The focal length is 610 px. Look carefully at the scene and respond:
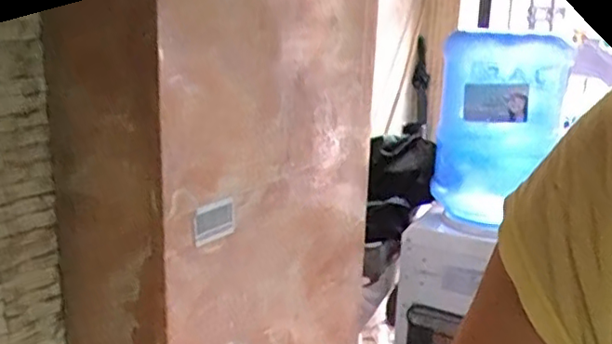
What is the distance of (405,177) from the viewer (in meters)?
1.535

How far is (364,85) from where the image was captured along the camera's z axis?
84.7 centimetres

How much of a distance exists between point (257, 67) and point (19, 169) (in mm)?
258

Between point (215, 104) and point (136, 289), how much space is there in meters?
0.192

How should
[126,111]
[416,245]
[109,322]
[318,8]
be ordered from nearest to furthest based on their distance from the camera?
[126,111] → [109,322] → [318,8] → [416,245]

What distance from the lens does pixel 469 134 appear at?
131.2 centimetres

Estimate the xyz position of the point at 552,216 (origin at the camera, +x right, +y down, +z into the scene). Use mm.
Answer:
(100, 18, 249)

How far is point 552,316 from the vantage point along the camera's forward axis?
0.248m

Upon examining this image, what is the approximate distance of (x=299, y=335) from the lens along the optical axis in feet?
2.590

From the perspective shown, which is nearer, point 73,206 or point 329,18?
point 73,206

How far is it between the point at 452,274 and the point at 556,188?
109.8 centimetres

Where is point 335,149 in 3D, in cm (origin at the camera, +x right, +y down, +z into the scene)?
(3.8, -3.0, 79.9)

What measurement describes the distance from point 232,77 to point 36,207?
9.51 inches

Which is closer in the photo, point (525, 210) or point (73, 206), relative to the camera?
point (525, 210)

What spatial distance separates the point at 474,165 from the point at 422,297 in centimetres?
30.7

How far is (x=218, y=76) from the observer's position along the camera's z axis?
23.34 inches

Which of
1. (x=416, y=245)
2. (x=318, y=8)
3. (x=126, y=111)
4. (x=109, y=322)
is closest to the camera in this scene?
(x=126, y=111)

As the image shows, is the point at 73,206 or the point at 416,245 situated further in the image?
the point at 416,245

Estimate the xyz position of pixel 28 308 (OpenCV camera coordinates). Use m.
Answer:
(-0.288, 0.141, 0.634)

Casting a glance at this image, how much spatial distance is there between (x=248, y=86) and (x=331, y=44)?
0.546 feet

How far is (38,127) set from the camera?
24.58 inches

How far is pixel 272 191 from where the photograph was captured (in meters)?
0.688

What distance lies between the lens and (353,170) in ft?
2.775
